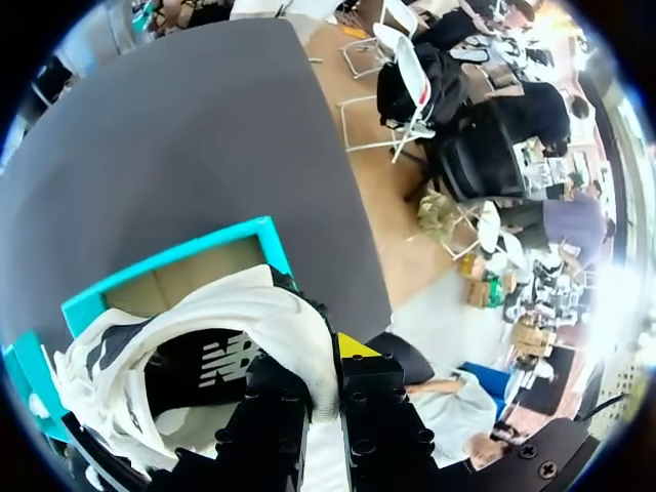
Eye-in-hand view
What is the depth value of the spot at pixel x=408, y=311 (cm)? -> about 154.5 centimetres
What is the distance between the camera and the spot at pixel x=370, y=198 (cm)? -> about 136.9 centimetres
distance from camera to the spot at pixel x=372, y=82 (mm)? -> about 1375 millimetres
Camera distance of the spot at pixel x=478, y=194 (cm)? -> about 107.1 centimetres
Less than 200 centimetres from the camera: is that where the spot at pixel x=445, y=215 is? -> yep
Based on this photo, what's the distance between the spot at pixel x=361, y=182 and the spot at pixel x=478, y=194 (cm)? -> about 76.9 centimetres
